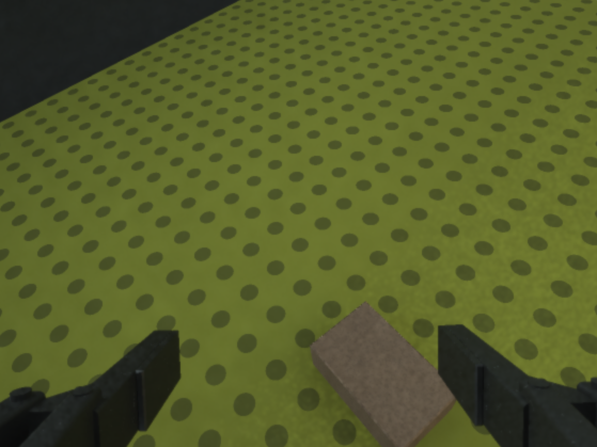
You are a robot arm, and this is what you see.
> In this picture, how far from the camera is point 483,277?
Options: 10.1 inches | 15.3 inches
10.1 inches
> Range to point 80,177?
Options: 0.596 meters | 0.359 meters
0.359 meters
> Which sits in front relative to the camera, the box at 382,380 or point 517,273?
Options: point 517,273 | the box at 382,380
the box at 382,380
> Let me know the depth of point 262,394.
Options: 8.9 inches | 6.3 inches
8.9 inches
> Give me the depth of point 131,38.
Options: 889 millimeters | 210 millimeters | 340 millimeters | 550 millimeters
550 millimeters
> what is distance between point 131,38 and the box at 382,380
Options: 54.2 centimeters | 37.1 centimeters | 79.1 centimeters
54.2 centimeters
